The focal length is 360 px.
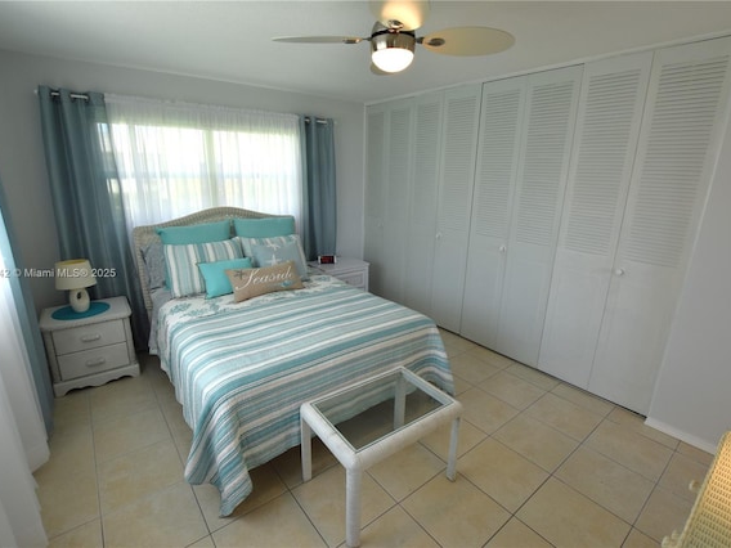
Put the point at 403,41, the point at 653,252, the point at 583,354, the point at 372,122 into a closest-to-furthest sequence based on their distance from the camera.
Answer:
1. the point at 403,41
2. the point at 653,252
3. the point at 583,354
4. the point at 372,122

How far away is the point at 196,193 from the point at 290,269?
1.06 metres

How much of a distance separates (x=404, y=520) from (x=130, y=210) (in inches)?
107

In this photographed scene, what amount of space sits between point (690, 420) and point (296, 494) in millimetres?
2224

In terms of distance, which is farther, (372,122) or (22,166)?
(372,122)

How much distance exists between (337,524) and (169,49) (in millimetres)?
2735

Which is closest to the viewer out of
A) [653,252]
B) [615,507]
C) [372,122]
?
[615,507]

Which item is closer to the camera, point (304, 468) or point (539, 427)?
point (304, 468)

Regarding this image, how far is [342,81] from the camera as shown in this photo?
9.37 ft

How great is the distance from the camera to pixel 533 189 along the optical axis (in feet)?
8.48

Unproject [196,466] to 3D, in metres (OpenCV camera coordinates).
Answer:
(-0.72, 0.81, 1.50)

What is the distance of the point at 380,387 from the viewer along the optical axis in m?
1.96

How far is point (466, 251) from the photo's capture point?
312cm

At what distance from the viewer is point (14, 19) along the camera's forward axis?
173cm

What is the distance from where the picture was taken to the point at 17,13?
65.1 inches

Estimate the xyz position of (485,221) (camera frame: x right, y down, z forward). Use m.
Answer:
(0.98, -0.43, 2.92)

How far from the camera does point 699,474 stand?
1863 millimetres

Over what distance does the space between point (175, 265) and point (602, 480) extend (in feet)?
9.25

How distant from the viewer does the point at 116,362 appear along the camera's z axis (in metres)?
2.46

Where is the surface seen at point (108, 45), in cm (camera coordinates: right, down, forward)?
(-151, -134, 208)

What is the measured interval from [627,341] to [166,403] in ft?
9.75

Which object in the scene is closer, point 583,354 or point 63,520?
point 63,520

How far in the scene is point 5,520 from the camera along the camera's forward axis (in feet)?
3.86
